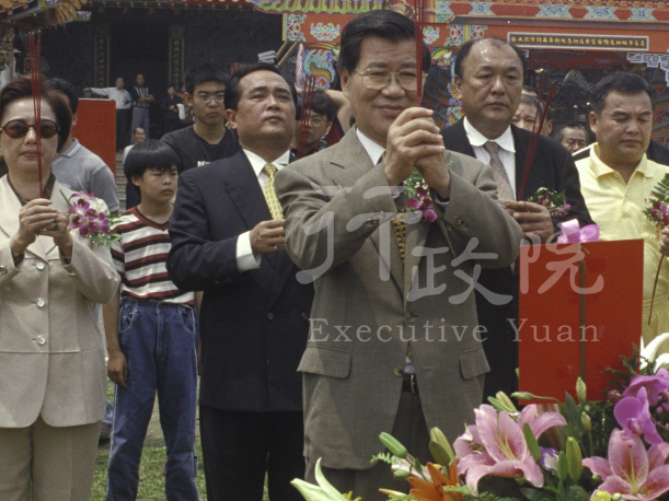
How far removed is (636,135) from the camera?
4.09m

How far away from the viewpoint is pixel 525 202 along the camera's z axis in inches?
108

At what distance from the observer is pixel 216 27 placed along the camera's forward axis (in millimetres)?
21110

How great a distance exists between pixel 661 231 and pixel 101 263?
1722mm

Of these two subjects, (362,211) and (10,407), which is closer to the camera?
(362,211)

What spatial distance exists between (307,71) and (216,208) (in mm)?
12495

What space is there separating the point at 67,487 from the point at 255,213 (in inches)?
36.1

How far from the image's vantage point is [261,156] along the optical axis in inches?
140

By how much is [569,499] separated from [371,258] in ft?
3.69

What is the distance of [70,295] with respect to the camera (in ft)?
11.0

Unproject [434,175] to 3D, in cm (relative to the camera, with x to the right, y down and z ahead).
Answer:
(20, -15, 235)

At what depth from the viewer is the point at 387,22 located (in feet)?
8.95

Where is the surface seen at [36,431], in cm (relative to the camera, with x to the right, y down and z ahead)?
(-80, 49, 328)

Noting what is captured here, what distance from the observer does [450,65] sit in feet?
51.3

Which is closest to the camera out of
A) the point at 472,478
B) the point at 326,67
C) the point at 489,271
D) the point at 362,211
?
the point at 472,478

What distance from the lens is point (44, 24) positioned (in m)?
14.0

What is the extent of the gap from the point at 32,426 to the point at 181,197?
0.77 meters

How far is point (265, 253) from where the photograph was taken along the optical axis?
3.26 m

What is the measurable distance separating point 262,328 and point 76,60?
18506 millimetres

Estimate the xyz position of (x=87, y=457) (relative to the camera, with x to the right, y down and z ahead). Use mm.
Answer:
(-682, 576, 3337)

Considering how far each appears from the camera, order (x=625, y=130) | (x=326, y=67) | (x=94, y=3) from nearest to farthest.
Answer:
(x=625, y=130), (x=326, y=67), (x=94, y=3)

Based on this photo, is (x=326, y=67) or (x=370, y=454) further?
(x=326, y=67)
